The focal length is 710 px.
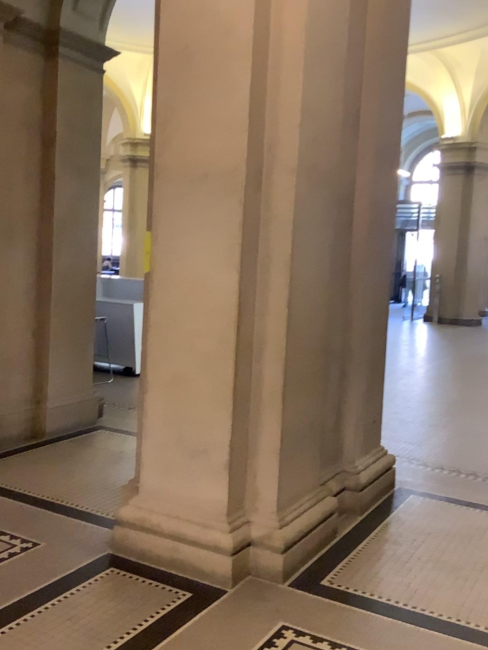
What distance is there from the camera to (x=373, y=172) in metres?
4.32

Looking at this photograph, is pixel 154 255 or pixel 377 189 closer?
pixel 154 255

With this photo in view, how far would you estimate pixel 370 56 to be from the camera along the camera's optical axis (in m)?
4.16

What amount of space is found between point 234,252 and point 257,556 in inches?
57.9

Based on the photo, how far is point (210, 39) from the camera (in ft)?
10.9

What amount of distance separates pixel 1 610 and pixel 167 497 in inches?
36.1

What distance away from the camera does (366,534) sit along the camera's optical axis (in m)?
4.08

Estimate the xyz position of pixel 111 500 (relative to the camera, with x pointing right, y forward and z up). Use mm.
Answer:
(-797, 4304, -1057)

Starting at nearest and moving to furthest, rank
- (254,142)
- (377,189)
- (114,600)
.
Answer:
(114,600)
(254,142)
(377,189)

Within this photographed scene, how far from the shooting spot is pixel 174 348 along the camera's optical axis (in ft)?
11.6

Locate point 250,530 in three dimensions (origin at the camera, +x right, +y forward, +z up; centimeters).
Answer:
(3, 346, -99)

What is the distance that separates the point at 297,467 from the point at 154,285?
122cm

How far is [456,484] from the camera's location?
4919 millimetres

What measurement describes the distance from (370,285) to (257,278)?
1.23 metres

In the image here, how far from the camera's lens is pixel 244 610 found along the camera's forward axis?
313cm

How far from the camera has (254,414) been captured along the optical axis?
3.46 metres

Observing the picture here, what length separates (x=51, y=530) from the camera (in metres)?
3.87

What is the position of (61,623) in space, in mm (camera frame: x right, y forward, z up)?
(-743, 2942, -1217)

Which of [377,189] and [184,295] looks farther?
[377,189]

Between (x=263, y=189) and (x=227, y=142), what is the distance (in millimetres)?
289

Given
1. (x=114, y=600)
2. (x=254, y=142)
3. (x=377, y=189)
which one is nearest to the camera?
(x=114, y=600)

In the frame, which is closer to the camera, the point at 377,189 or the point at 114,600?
the point at 114,600

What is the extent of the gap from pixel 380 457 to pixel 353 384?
65 cm
